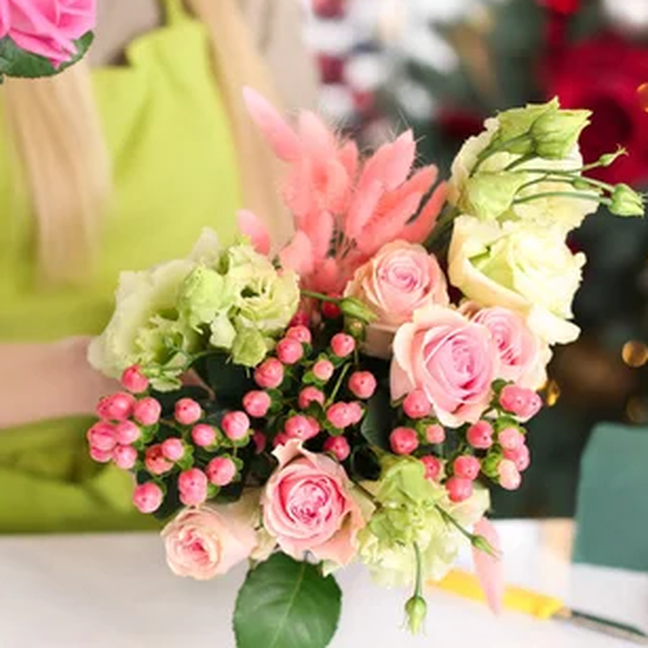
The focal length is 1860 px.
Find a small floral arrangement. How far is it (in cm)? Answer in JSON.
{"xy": [351, 370], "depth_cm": 101.8}
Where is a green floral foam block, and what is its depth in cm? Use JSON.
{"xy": [646, 499], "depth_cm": 116.6}
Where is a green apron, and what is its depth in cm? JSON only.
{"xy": [24, 307], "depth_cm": 123.7}
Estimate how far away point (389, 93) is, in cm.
182.8
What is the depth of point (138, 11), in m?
1.225
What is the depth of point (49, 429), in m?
1.256
